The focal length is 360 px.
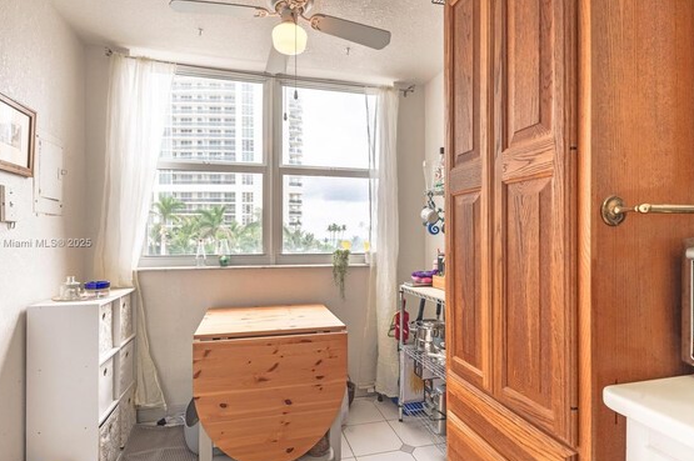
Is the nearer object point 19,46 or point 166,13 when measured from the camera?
point 19,46

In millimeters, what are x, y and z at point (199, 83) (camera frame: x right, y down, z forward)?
(-1109, -1099, 2699)

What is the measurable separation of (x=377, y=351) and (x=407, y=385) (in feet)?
1.31

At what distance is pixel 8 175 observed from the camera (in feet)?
5.32

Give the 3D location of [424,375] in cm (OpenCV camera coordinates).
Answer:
(52, 98, 243)

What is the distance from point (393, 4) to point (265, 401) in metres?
2.22

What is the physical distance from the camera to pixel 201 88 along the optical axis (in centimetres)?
270

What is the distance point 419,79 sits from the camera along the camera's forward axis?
295 centimetres

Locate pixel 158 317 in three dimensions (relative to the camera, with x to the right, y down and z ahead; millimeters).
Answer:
(-1315, 611, 2434)

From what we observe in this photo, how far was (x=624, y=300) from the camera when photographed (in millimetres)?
793

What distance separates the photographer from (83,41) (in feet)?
7.64

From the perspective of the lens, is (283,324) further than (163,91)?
No

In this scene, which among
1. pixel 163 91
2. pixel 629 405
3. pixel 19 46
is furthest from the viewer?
pixel 163 91

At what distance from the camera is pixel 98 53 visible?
94.3 inches

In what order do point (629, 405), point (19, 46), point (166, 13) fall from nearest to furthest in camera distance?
point (629, 405) → point (19, 46) → point (166, 13)

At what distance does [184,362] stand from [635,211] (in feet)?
8.56

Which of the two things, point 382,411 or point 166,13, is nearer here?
point 166,13

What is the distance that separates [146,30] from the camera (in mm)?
2190

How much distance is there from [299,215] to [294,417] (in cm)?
149

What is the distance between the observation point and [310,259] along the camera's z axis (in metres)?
2.83

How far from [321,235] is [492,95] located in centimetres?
198

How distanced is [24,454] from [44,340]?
58 cm

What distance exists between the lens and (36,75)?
6.03 ft
